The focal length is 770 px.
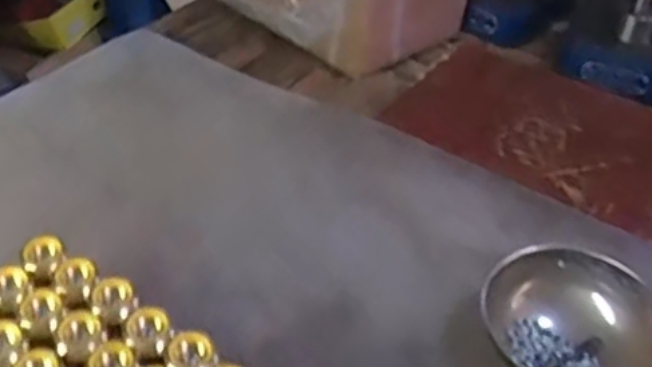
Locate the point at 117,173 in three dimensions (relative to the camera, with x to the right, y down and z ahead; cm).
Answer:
(-18.0, -0.8, 65.0)

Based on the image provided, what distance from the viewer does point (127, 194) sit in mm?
638

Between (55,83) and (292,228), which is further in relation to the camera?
(55,83)

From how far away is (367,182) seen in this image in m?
0.635

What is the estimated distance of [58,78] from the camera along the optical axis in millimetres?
732

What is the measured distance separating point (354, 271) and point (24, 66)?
1.401 m

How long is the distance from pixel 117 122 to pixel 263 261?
20.2cm

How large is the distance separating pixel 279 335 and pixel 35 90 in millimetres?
351

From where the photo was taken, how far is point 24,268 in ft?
1.641

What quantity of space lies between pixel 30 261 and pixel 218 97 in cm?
28.3

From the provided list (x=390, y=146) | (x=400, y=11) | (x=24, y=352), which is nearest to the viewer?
(x=24, y=352)

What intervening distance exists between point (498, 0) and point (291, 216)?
0.455 m

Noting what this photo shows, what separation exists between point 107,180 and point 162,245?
87 millimetres

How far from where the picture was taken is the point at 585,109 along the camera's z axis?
77.7 centimetres

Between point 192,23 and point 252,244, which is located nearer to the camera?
point 252,244

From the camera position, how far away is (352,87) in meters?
0.825

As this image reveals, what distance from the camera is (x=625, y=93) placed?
811mm

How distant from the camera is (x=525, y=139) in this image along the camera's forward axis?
0.740 m

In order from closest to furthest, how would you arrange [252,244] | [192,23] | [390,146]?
[252,244], [390,146], [192,23]

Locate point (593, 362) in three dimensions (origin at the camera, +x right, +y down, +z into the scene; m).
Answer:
(0.172, 0.115, 0.543)

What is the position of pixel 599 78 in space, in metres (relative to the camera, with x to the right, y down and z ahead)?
(0.278, -0.110, 0.822)

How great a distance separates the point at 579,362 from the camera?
0.540 meters
